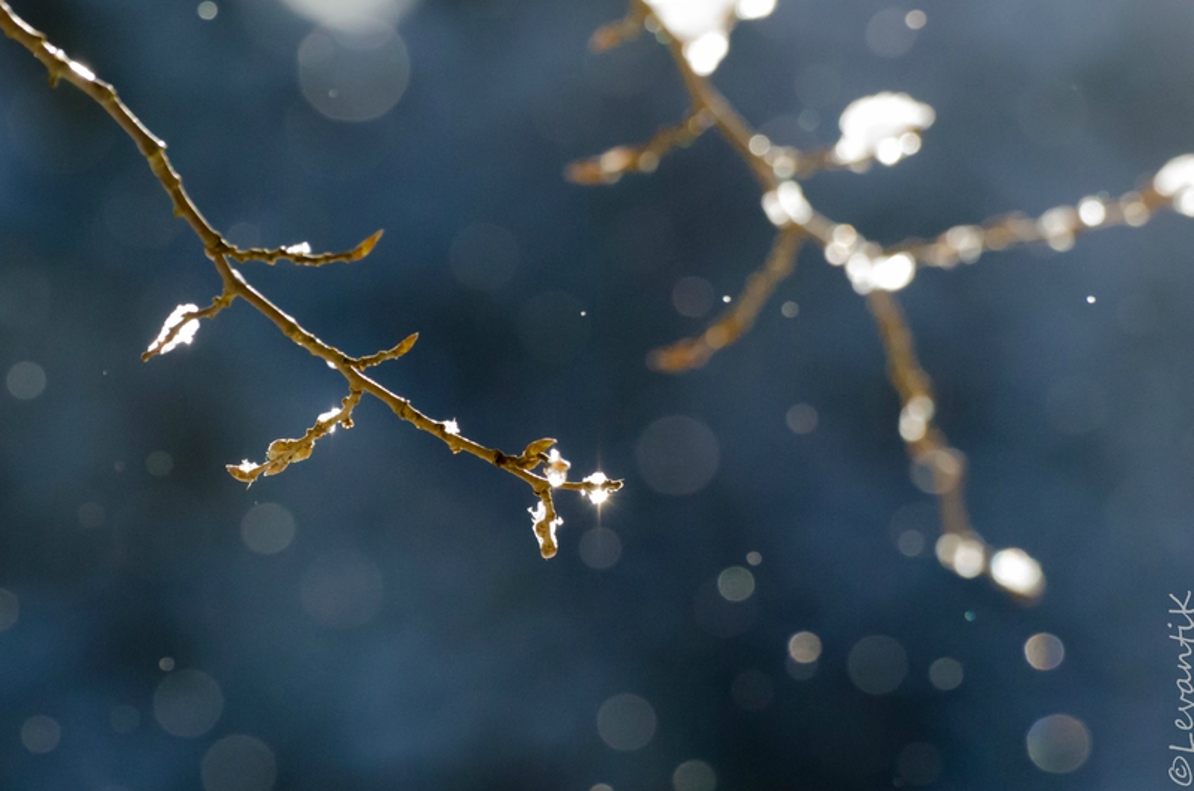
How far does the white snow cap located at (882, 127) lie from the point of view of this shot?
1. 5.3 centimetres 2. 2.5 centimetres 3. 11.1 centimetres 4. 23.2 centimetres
4. 23.2 centimetres
